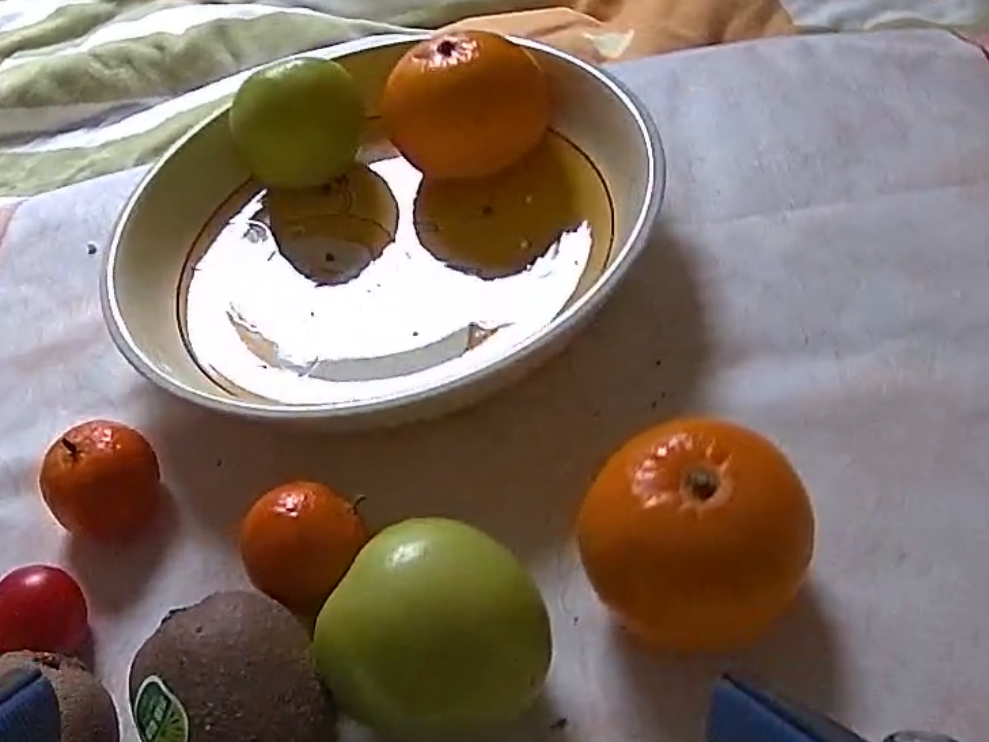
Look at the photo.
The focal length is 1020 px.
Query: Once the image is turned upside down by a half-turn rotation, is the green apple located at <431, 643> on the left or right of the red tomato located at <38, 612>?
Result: left
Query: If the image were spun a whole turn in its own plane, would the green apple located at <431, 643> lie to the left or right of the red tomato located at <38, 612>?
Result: right
